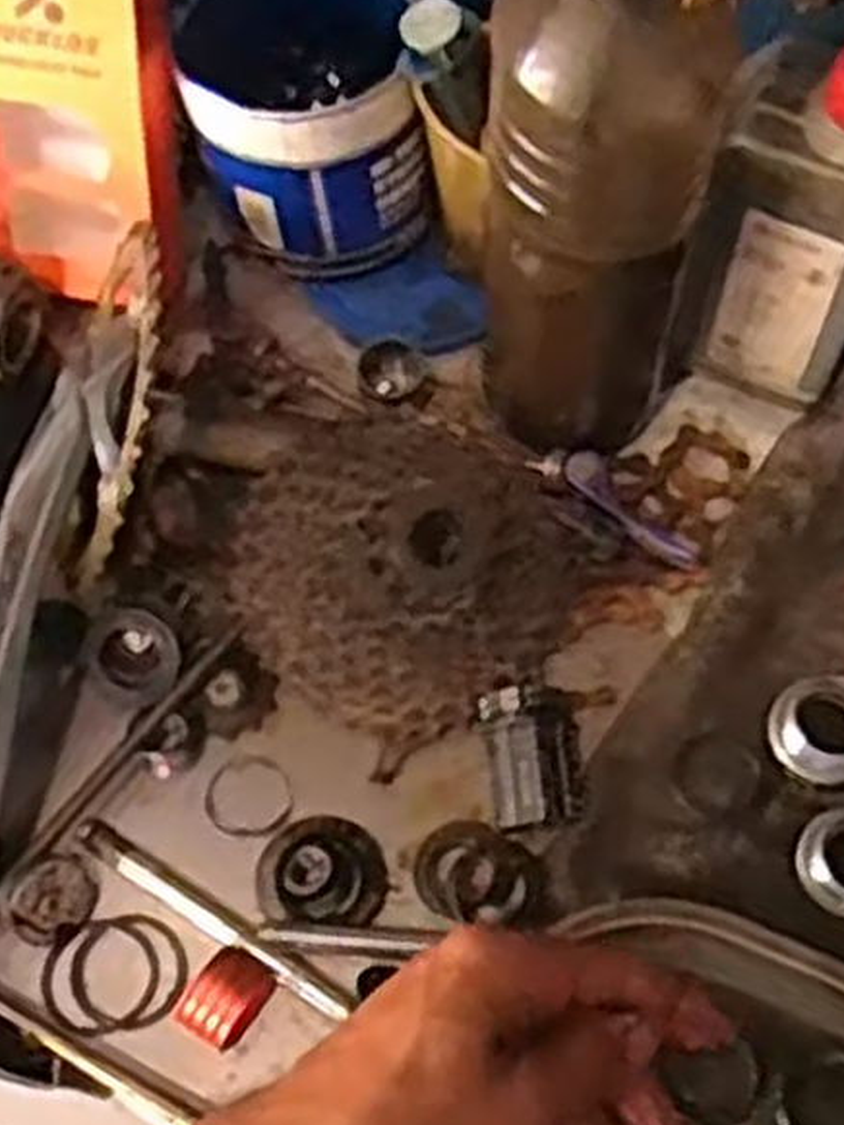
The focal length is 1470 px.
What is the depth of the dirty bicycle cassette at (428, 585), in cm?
57.7
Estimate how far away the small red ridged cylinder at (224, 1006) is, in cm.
53.1
